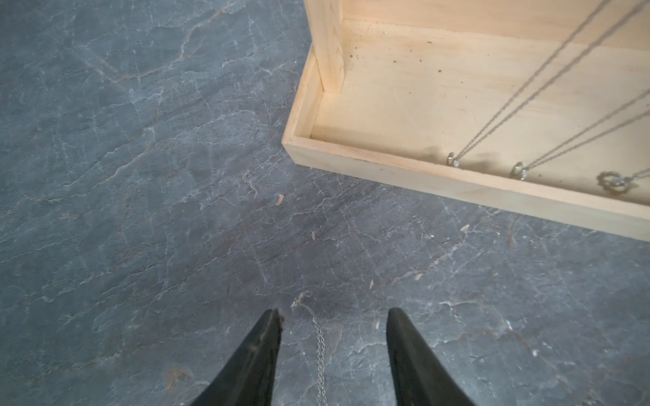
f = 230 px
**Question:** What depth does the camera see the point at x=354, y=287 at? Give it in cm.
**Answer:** ~16.4 cm

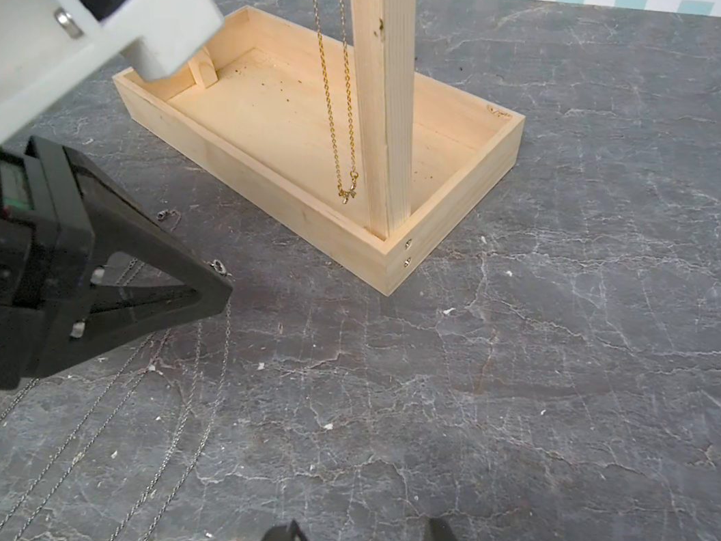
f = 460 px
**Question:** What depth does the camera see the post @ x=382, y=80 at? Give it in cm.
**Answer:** ~21.0 cm

